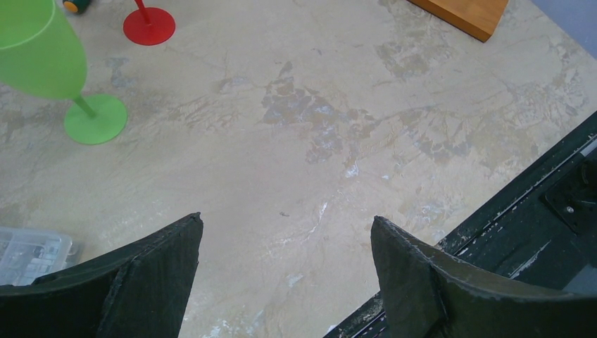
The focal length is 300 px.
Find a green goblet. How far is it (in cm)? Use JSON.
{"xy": [42, 53], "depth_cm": 25.0}
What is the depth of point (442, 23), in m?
0.549
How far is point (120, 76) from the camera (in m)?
0.420
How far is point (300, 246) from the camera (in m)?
0.368
